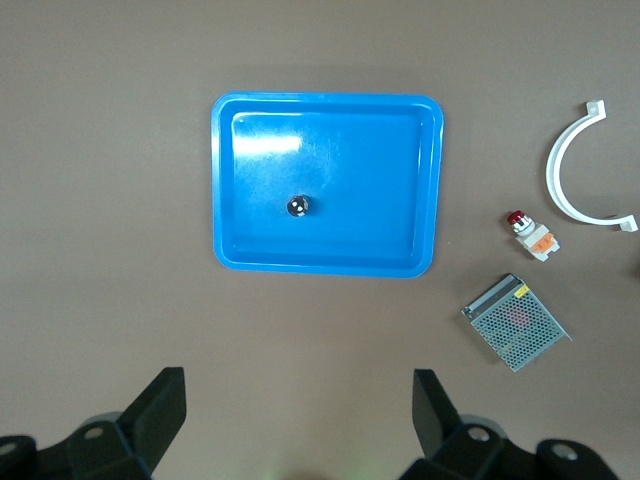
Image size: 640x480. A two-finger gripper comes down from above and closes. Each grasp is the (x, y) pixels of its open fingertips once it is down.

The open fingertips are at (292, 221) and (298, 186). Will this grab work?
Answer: Yes

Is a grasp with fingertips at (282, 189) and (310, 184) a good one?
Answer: No

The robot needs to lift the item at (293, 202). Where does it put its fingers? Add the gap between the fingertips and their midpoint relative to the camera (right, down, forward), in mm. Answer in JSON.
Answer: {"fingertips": [[289, 191], [310, 217]], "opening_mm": 49, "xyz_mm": [-35, -59, 585]}

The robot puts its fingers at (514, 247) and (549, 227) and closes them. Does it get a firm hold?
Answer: Yes

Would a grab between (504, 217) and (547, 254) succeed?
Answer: Yes

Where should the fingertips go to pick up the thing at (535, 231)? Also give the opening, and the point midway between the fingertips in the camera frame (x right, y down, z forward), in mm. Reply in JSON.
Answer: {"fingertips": [[512, 246], [544, 220]], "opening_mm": 59, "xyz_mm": [312, -16, 587]}

